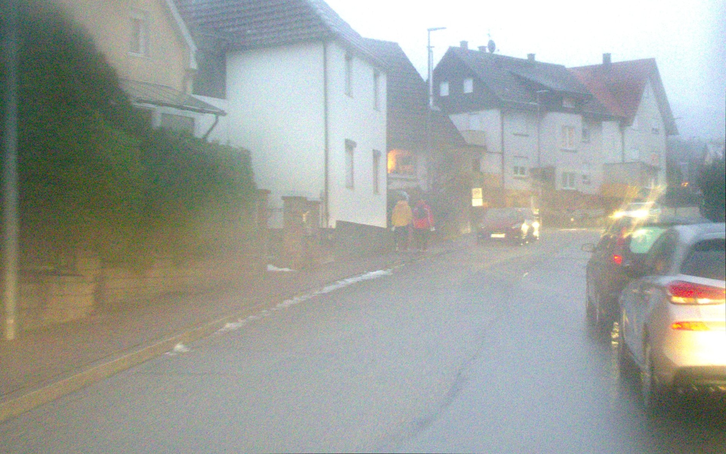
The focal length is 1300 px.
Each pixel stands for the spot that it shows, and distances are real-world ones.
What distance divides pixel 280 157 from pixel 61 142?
20.6 metres

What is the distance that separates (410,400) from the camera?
10639mm

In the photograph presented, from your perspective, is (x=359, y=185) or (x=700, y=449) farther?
(x=359, y=185)

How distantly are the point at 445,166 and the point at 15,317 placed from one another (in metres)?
44.3

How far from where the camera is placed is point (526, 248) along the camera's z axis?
49.2m

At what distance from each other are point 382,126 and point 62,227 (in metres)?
23.9

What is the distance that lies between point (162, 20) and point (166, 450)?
86.8 feet

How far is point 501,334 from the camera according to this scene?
16.2 meters

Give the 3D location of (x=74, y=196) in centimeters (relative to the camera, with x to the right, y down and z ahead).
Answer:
(-327, -29, 1481)

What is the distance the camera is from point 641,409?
10035 mm

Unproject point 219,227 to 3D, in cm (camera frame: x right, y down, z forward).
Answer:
(-232, 8, 2122)

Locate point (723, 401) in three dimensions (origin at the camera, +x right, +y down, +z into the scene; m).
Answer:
(2.58, 1.27, 9.21)

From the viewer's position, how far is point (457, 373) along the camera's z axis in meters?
12.2

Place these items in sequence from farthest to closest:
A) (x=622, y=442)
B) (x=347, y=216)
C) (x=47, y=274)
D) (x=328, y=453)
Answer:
(x=347, y=216)
(x=47, y=274)
(x=622, y=442)
(x=328, y=453)

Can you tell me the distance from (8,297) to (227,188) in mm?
8803

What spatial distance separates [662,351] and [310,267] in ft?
68.1

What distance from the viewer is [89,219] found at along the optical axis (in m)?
14.9

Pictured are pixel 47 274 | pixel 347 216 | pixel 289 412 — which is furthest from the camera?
pixel 347 216

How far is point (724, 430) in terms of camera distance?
30.2ft

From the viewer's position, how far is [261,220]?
24.1m

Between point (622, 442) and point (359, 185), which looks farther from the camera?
point (359, 185)

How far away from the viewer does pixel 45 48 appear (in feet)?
50.5

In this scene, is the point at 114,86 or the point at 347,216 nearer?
the point at 114,86
